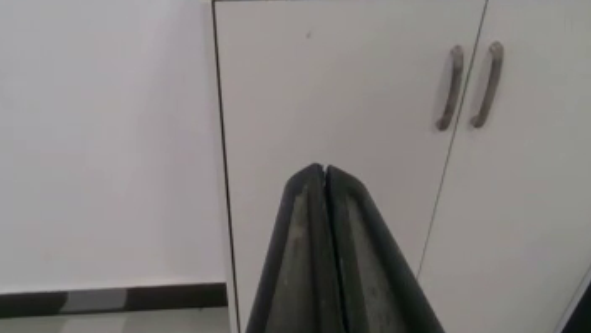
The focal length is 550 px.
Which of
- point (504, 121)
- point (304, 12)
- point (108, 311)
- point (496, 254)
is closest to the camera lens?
point (304, 12)

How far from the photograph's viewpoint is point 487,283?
0.882 metres

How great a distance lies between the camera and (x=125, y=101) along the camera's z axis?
934 millimetres

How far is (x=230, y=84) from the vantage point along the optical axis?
608 mm

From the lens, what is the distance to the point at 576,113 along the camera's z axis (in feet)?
2.271

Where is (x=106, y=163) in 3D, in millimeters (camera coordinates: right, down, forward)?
(-349, -4, 1008)

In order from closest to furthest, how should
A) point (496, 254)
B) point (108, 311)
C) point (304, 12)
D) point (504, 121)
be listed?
1. point (304, 12)
2. point (504, 121)
3. point (496, 254)
4. point (108, 311)

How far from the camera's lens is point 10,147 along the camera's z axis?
3.144 ft

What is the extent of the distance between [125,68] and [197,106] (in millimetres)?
133

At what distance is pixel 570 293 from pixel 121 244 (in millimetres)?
860

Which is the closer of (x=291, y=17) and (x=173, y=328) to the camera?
(x=291, y=17)

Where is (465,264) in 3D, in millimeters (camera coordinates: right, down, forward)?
(265, 154, 851)

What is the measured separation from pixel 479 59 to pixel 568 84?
0.126 m

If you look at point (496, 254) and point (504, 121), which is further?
point (496, 254)

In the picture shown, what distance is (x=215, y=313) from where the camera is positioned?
4.138 ft

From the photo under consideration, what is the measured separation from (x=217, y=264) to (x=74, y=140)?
16.59 inches

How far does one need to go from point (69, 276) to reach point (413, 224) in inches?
31.39

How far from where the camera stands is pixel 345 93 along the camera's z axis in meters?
0.631

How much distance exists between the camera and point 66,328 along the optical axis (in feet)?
3.971

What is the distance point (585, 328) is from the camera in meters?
1.193

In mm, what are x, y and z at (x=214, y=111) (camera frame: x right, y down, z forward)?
(-91, -60, 615)

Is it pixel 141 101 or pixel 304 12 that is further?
pixel 141 101

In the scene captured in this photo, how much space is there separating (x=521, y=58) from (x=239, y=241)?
1.387 ft
